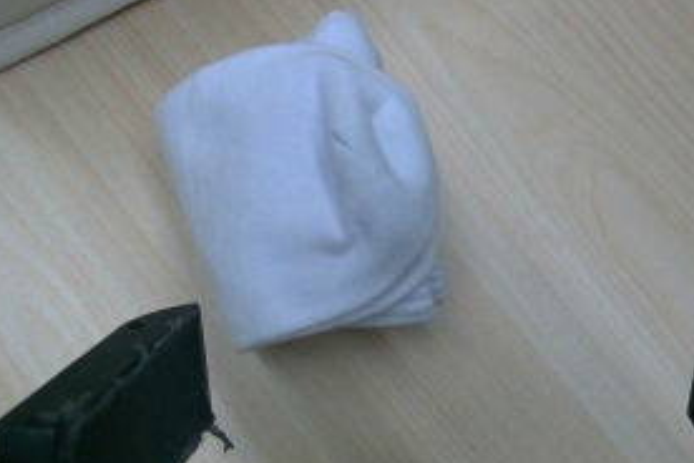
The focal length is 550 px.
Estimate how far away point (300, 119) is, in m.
0.150
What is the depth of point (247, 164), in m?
0.151
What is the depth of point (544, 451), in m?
0.188
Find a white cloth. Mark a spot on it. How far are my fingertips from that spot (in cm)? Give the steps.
Where the fingertips would meet: pixel (444, 325), depth: about 11.2 cm
White cloth: pixel (297, 149), depth: about 14.8 cm
Forward = object depth - fingertip depth = 14.8 - 11.2 = 3.6 cm
Right of the fingertips: about -3.7 cm
Down from the fingertips: about -4.6 cm
Total distance = sqrt(forward^2 + right^2 + down^2) = sqrt(3.6^2 + (-3.7)^2 + (-4.6)^2) = 6.9 cm
